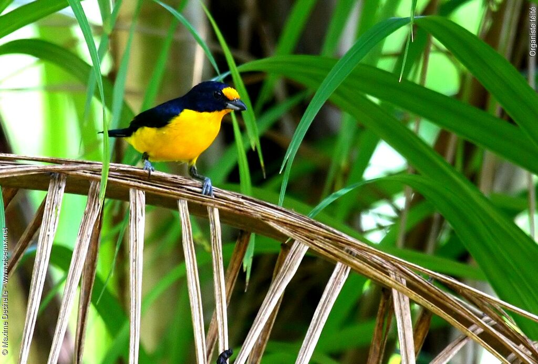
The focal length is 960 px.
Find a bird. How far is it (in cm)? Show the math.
Location: (182, 127)
Opposite edges: (137, 151), (239, 95)
Apparent size = sqrt((239 - 137)^2 + (151 - 95)^2) = 116 px
Physical size: about 10.0 cm
Distance = focal length * physical size / apparent size = 960 * 10.0 / 116 = 82.8 cm
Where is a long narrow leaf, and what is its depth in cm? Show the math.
Location: (333, 84)
Opposite edges: (278, 202), (395, 18)
Apparent size = sqrt((395 - 278)^2 + (202 - 18)^2) = 218 px
Physical size: about 13.6 cm
Distance = focal length * physical size / apparent size = 960 * 13.6 / 218 = 59.9 cm
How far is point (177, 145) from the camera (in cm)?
82.0
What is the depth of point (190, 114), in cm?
83.9
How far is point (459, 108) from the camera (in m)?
0.665
